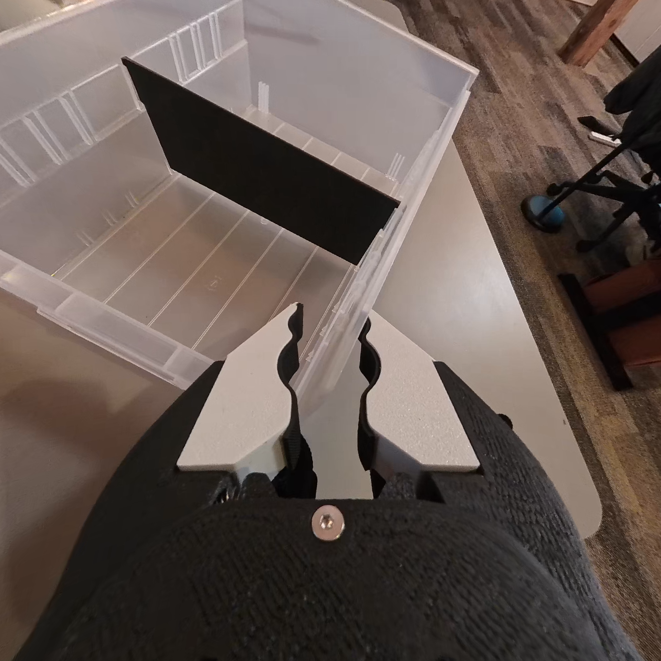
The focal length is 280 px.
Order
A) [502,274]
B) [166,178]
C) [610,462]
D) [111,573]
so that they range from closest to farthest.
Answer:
[111,573] → [166,178] → [502,274] → [610,462]

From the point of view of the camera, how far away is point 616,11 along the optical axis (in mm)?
2047

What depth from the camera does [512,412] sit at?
0.224 m

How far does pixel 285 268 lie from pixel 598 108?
3.306 metres

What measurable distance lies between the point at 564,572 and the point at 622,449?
1530 millimetres

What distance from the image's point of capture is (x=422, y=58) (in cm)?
21.0

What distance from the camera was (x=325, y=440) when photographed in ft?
0.621

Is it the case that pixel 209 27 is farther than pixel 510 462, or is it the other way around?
pixel 209 27

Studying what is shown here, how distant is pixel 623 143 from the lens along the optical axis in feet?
3.764

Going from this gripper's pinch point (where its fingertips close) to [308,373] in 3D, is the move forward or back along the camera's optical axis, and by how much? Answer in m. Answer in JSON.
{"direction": "back", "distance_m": 0.024}

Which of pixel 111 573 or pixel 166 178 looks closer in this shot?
pixel 111 573

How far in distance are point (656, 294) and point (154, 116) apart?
5.142 ft

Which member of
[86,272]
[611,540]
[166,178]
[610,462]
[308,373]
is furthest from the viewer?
[610,462]

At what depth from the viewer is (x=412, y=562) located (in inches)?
1.78

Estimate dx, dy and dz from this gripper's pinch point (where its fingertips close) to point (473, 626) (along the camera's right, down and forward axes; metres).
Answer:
(0.020, 0.055, -0.114)

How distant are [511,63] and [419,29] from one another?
0.758 metres

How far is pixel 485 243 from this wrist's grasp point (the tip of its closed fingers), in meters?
0.230

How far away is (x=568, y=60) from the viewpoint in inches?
91.00

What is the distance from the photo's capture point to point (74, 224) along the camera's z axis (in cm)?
19.1

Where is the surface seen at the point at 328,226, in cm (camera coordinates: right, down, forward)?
(-0.1, -7.7, 20.5)

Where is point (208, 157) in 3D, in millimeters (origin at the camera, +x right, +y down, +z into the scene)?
(-88, -124, 199)

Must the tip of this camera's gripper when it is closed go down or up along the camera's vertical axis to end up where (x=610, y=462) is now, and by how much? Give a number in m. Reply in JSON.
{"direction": "down", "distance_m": 0.502}

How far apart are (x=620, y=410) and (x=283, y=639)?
163.1cm

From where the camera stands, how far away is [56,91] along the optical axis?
156mm

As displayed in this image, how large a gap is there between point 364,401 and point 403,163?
10.65 inches

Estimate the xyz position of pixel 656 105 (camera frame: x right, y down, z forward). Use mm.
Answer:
(1257, -868, 1070)

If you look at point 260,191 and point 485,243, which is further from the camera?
point 485,243
